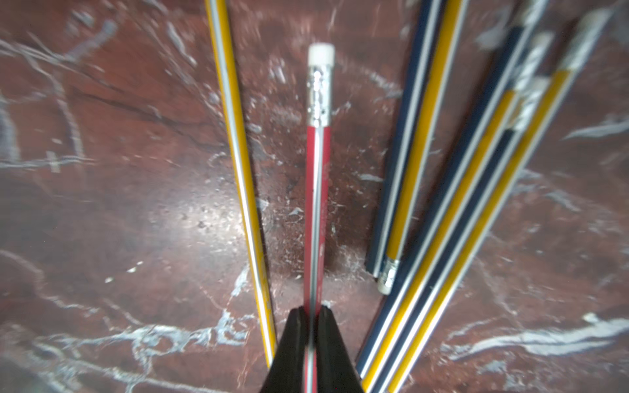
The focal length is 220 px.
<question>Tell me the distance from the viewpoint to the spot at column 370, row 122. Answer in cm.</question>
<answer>Around 9.6 cm</answer>
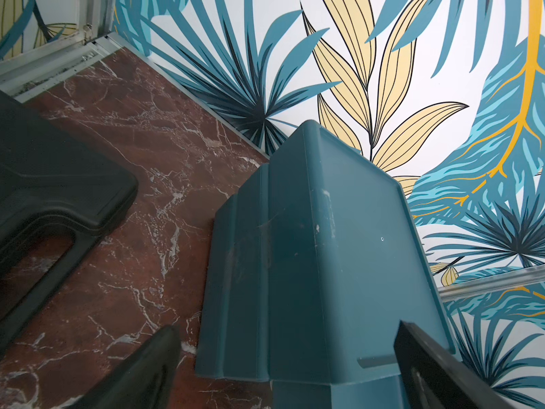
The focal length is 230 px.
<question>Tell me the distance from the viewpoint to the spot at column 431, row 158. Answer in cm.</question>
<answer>Around 48.3 cm</answer>
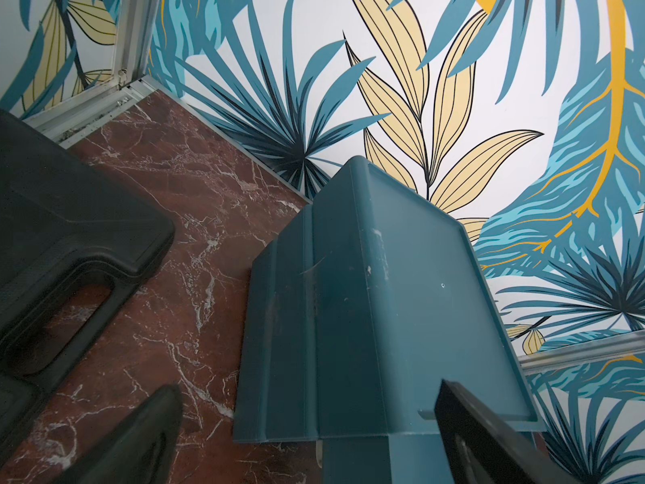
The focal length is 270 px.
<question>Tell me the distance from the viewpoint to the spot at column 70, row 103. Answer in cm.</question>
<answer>Around 37.3 cm</answer>
